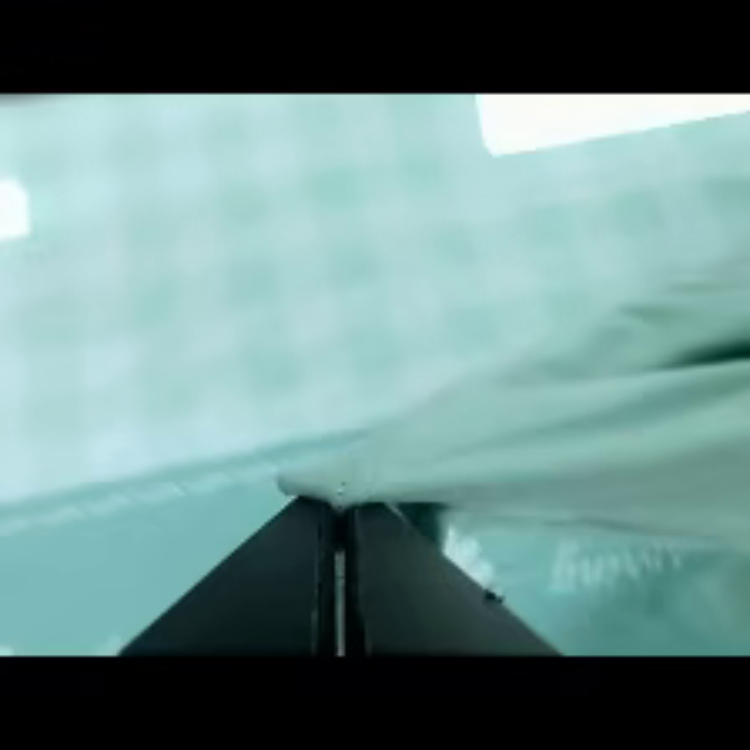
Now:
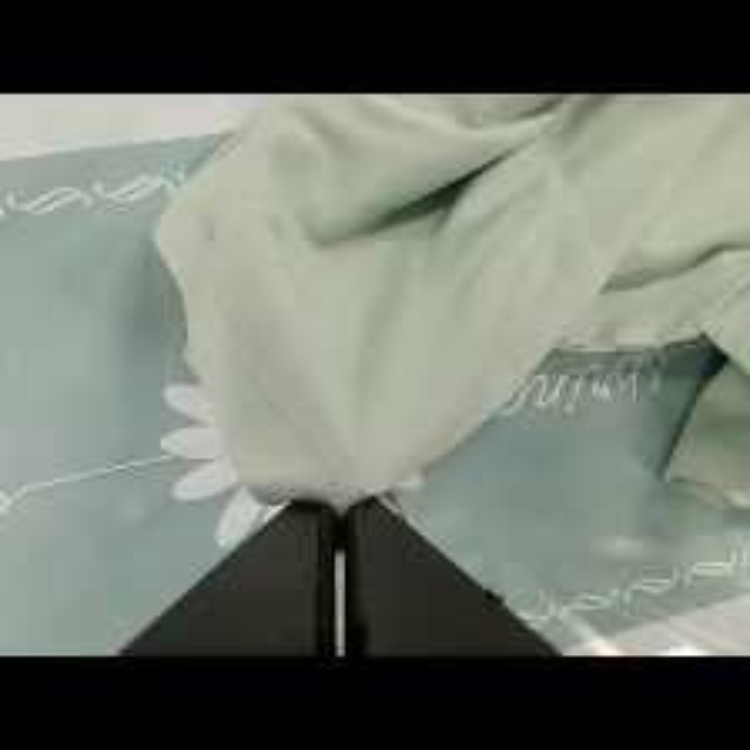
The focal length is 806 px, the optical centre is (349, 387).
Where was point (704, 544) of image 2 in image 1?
out of view
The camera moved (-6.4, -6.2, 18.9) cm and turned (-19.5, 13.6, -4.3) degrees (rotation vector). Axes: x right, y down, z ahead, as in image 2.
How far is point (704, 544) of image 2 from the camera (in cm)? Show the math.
Match in image 1: out of view, so can't triangulate
Estimated depth: about 40.4 cm
